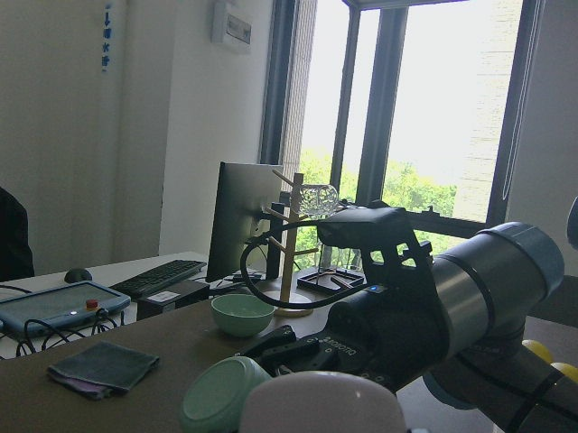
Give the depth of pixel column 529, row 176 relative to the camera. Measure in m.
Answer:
2.037m
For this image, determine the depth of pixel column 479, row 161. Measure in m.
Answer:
2.610m
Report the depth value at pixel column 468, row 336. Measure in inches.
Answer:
13.1in
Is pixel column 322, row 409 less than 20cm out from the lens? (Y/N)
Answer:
Y
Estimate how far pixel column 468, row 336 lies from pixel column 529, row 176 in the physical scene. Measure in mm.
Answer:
2010mm
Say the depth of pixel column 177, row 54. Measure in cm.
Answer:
242.1cm
